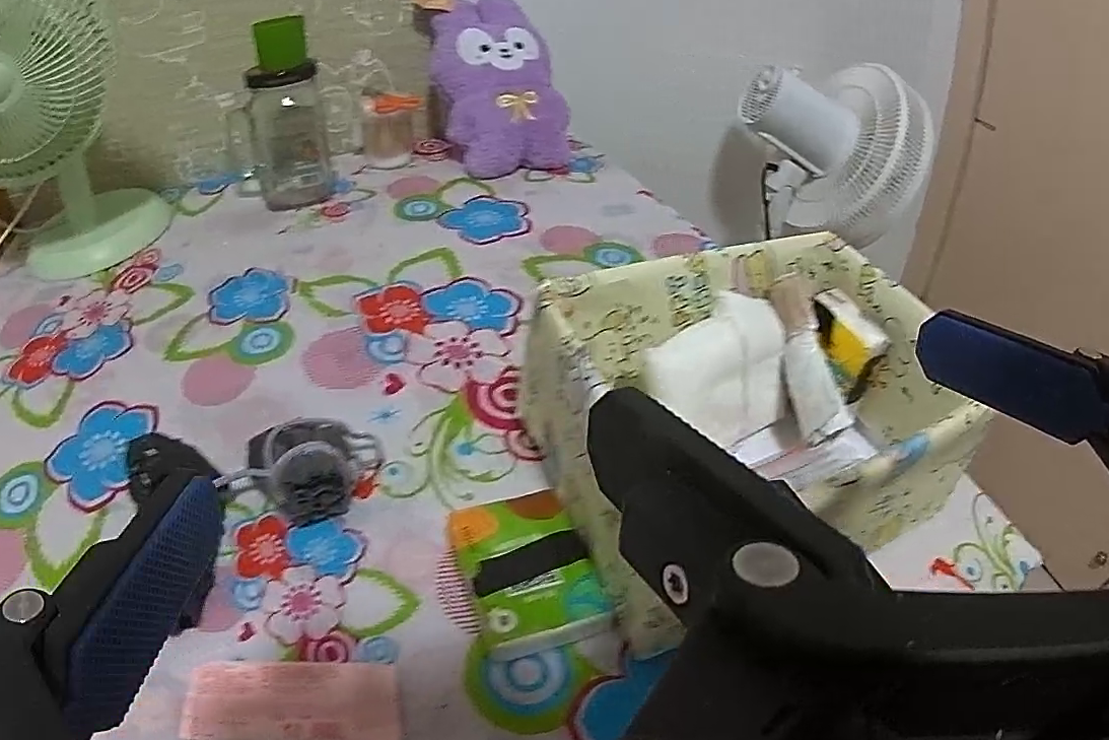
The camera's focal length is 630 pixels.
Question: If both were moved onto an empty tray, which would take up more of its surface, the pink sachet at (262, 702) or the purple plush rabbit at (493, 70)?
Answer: the purple plush rabbit

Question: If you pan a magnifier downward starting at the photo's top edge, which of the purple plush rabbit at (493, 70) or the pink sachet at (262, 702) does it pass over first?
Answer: the purple plush rabbit

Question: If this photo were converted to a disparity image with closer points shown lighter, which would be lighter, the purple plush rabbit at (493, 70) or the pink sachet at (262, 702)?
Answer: the pink sachet

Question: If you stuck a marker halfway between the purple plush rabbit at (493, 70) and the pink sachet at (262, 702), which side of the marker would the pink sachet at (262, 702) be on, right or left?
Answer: left

